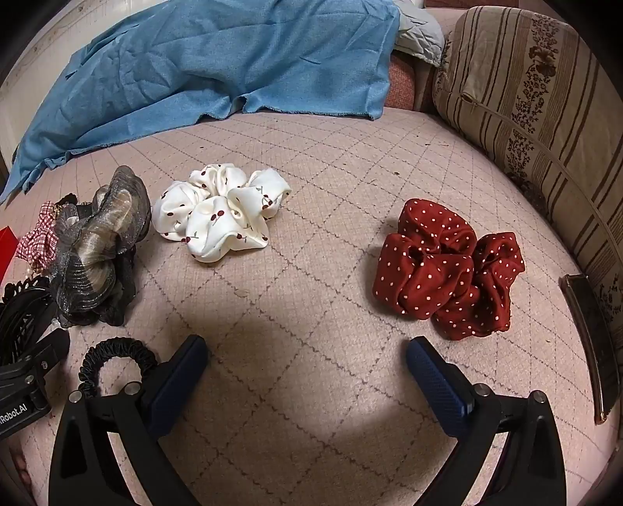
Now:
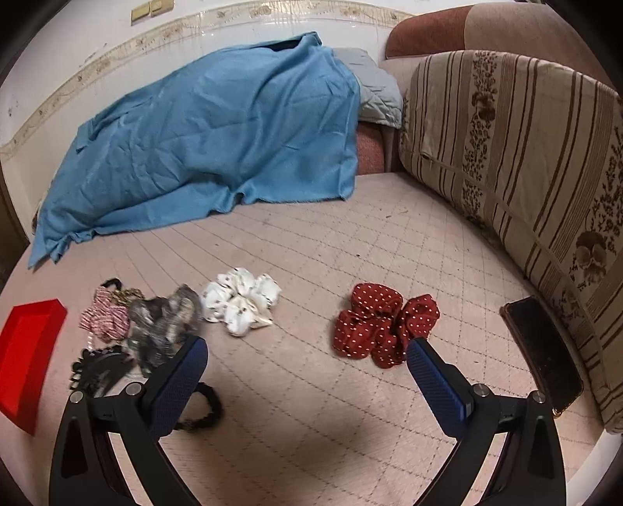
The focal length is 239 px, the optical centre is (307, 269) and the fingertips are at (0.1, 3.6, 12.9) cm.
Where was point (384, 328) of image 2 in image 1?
[469, 269]
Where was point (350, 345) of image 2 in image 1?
[411, 294]
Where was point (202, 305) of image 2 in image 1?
[154, 208]
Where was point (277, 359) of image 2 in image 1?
[271, 310]
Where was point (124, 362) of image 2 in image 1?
[43, 299]
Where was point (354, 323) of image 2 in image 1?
[415, 255]
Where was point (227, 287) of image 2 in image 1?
[202, 187]
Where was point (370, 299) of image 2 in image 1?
[433, 224]
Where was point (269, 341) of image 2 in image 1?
[259, 276]
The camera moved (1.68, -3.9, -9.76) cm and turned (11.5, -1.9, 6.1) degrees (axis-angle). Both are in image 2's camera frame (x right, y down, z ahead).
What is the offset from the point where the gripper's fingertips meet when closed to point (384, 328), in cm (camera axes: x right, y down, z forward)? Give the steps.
Same point in image 1: (469, 269)
Lens distortion: too large to triangulate
Estimated depth ≈ 19.2 cm
Right of the camera ≈ 6.5 cm
Down from the camera ≈ 5.0 cm
From the fingertips = (right, down, depth) - fingertips = (6.5, 5.0, 19.2) - (0.1, 3.6, 12.9) = (6.4, 1.4, 6.3) cm
Between the fingers? no
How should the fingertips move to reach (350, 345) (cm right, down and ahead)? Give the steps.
Same point in image 1: (411, 294)
Lens distortion: small
With the camera's turn undone = (411, 294) rotated by (-11.5, 1.9, -6.1) degrees = (430, 332)
Disparity in x = 430 - 350 = 80 px
Pixels from centre = 430 - 307 = 123 px
Depth = (focal length · move right - pixels from centre · move ahead) / disparity = (239 · 1.68 - 123 · (-9.76)) / 80 = (401.52 - (-1200.48)) / 80 = 1602 / 80 = 20.0 cm
Right of the camera ≈ 3.8 cm
Down from the camera ≈ 6.7 cm
From the fingertips = (right, down, depth) - fingertips = (3.8, 6.7, 20.0) - (0.1, 3.6, 12.9) = (3.7, 3.1, 7.1) cm
Between the fingers? no
